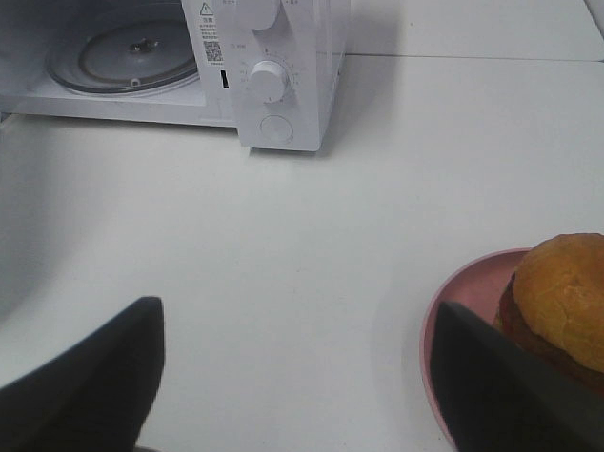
Operator: Which sits closer to the camera, the round pink plate at (475,286) or the burger at (568,293), in this frame?
Robot: the burger
Operator: How far does the camera sit from pixel (39,302)?
Robot: 0.432m
Operator: Is pixel (333,159) nearer to the camera than pixel (508,388), or the other way round?
Robot: pixel (508,388)
Operator: What's the length of the vector from the burger at (568,293) to the round pink plate at (475,286)?
Robot: 0.114m
Operator: Find the distance between pixel (561,32) and the camera.
Robot: 0.677m
Operator: Depth reading at pixel (212,16)?
Robot: 0.430m
